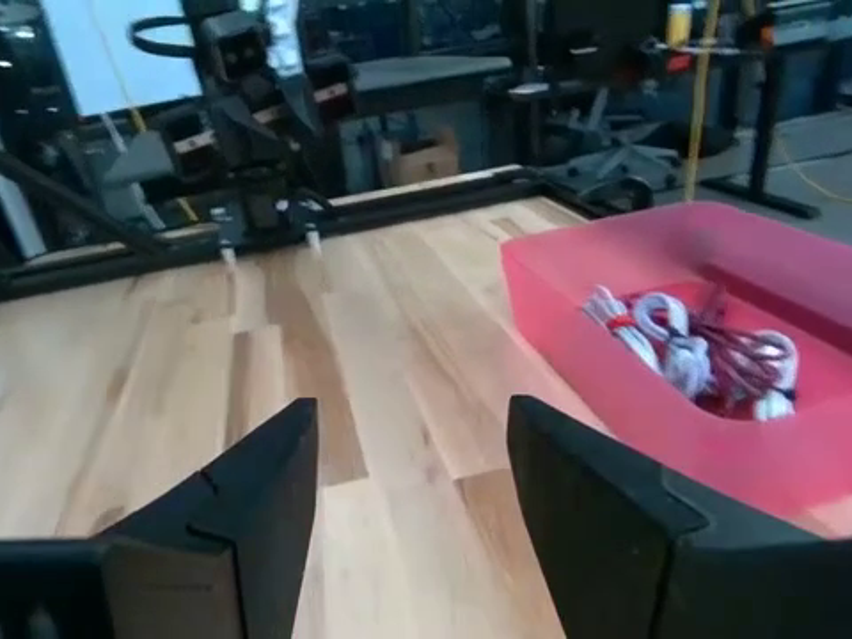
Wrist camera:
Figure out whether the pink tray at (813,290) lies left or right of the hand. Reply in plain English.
For the pink tray, it's right.
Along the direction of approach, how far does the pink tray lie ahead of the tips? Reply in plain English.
11.0 in from the fingertips.
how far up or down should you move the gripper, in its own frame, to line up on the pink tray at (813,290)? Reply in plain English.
It's 2.5 in down in the gripper's frame.
